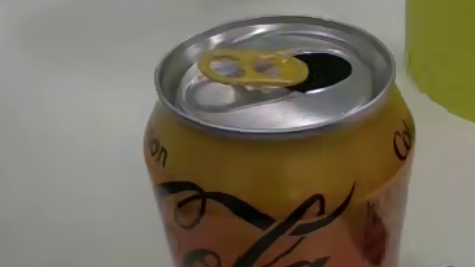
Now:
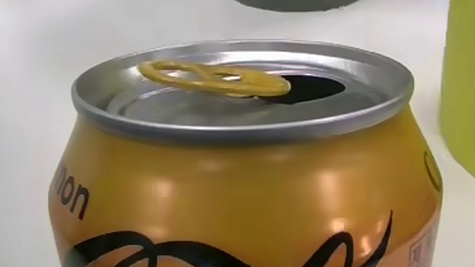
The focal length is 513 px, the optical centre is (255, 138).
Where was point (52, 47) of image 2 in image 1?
[38, 32]
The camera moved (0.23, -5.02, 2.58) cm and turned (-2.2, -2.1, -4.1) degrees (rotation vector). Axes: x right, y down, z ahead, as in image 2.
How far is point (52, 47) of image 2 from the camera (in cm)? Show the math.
Same point in image 1: (38, 32)
Lens distortion: small
Corrected for the turn = (38, 32) rotated by (2.2, 2.1, 4.1) degrees = (67, -2)
Parallax in y = -2 - 47 = -49 px
Pixels from centre = -2 - 138 = -140 px
Depth = (focal length × move down - pixels from centre × move ahead) / parallax = (513 × (-5.02) - (-140) × 2.58) / (-49) = (-2575.26 - (-361.2)) / (-49) = -2214.06 / (-49) = 45.2 cm
